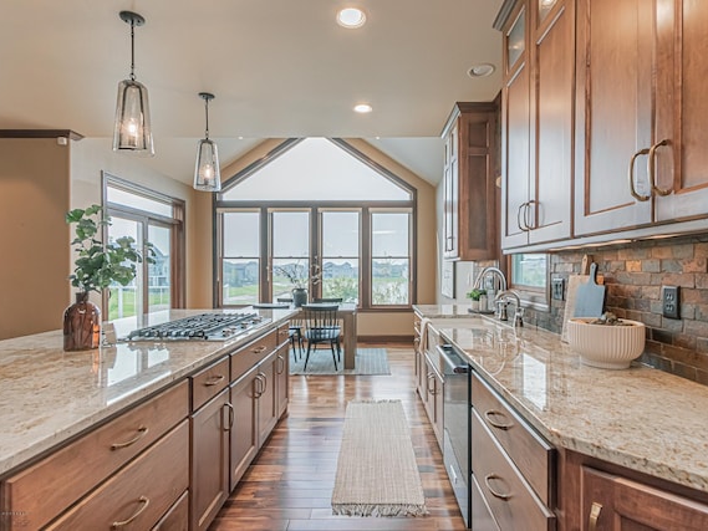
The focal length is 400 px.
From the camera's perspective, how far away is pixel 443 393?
2.45m

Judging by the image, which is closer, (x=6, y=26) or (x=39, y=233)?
(x=6, y=26)

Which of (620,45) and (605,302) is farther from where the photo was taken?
(605,302)

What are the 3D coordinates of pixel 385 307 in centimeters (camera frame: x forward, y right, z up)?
(701, 54, -74)

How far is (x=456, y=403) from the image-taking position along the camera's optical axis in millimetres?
2006

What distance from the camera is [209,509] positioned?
180cm

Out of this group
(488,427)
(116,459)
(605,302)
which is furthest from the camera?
(605,302)

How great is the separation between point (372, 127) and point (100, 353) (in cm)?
298

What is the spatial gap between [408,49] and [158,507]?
256 centimetres

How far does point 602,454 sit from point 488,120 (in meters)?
2.82

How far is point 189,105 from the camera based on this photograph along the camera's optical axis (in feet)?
10.6

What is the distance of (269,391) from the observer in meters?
2.85

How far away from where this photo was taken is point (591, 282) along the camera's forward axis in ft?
5.92

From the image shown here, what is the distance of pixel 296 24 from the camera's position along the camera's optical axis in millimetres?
2165

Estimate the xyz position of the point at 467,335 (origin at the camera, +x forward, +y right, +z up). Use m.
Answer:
(2.25, 0.64, -0.39)

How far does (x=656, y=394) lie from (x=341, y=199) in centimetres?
616

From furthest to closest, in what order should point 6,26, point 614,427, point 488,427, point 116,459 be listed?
point 6,26 > point 488,427 > point 116,459 > point 614,427

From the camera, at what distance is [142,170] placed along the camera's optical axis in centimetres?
540

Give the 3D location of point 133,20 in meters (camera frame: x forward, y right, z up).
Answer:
(2.09, -1.15, 1.28)

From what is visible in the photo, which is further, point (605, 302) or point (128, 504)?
point (605, 302)

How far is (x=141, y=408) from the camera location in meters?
1.26

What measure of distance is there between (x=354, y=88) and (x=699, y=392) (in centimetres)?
263

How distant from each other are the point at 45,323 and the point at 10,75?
2263 mm
